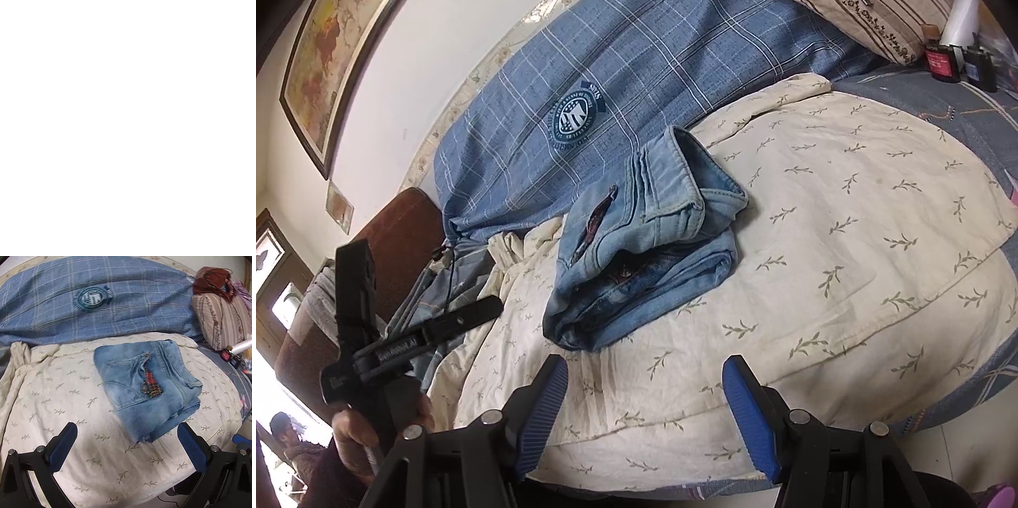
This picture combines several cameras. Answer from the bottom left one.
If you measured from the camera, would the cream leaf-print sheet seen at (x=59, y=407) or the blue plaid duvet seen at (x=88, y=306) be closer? cream leaf-print sheet
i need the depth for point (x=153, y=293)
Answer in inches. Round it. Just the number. 17
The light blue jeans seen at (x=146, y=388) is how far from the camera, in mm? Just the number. 206
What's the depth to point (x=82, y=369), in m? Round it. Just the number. 0.31
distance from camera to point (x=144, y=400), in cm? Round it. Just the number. 19
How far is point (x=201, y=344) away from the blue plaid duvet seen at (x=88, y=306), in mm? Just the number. 632
